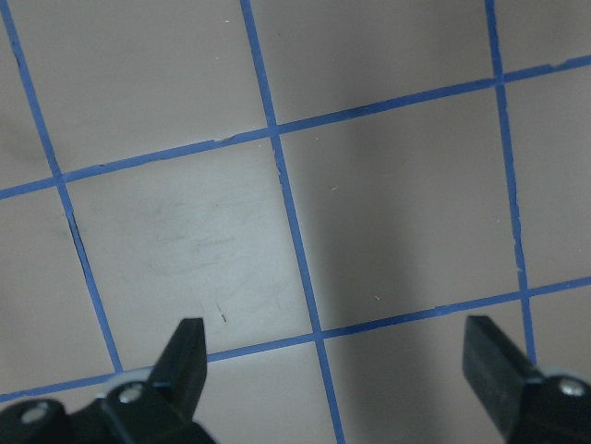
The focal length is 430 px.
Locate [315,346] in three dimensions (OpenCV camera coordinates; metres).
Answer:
(0.014, 0.146, 0.502)

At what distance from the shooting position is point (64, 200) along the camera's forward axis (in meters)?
0.470

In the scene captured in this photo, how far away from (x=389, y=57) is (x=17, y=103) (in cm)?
39.0

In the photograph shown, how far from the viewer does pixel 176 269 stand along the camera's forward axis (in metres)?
0.485

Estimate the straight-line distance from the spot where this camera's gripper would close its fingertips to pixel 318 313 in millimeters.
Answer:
342

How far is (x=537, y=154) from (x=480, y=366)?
1.310 feet

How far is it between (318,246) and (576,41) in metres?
0.339

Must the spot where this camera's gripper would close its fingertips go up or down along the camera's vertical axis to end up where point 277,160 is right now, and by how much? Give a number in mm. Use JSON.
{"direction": "up", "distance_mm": 103}

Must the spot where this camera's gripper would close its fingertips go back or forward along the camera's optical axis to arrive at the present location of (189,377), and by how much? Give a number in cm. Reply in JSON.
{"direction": "back", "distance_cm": 3.6}

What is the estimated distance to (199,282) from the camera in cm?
48.8

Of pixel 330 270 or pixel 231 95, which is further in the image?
pixel 330 270

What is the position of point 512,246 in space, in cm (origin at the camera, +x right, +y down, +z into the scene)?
(23.2, 2.9, 47.8)

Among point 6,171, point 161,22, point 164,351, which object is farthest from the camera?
point 6,171

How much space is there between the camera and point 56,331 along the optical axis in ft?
1.639

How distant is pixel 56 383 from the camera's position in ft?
1.681

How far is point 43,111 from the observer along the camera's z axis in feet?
1.482

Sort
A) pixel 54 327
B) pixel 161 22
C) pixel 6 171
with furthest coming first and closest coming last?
pixel 54 327 → pixel 6 171 → pixel 161 22

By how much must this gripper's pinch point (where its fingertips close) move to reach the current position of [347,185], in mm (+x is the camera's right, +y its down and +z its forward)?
(37, -76, 307)

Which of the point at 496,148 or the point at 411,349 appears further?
the point at 411,349

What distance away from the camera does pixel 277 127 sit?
45.4 cm

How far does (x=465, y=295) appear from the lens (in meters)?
0.490

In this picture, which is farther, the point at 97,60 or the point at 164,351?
the point at 97,60

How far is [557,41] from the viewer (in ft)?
1.435

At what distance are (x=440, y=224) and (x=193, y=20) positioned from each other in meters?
0.334

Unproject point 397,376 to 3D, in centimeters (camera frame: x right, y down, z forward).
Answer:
(11.2, 18.4, 50.9)

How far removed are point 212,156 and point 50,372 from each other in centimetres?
32.4

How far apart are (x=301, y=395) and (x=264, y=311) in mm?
115
